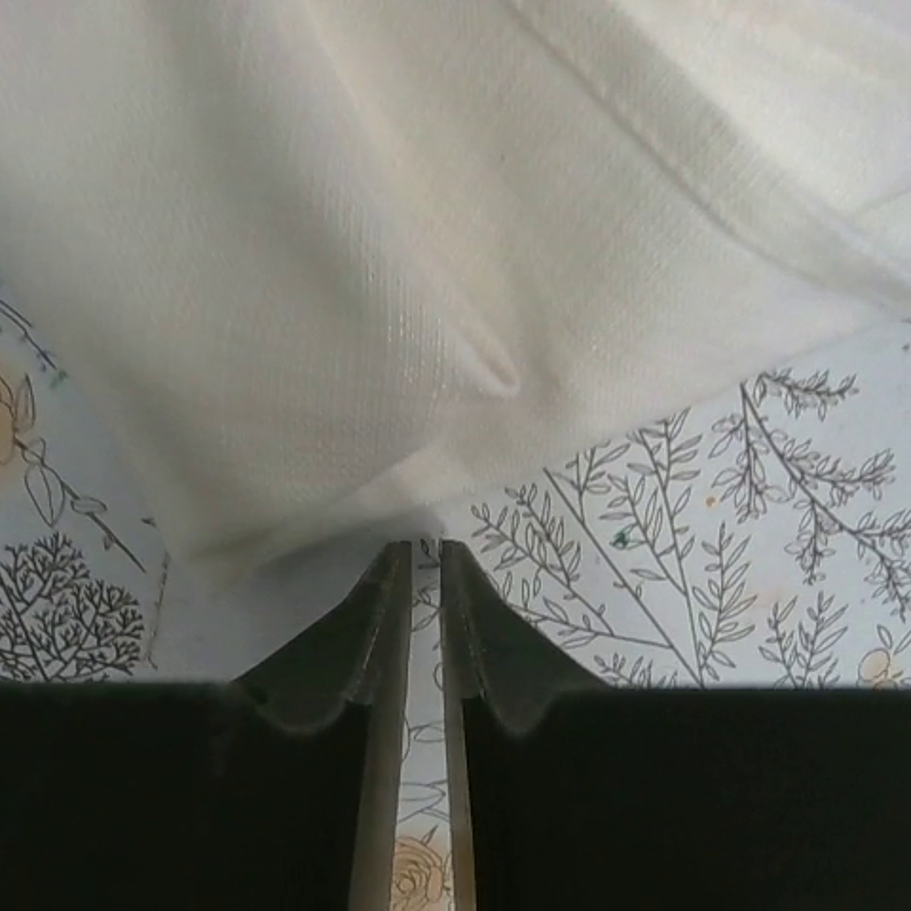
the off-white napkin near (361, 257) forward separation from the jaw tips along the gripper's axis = 0.4 inches.
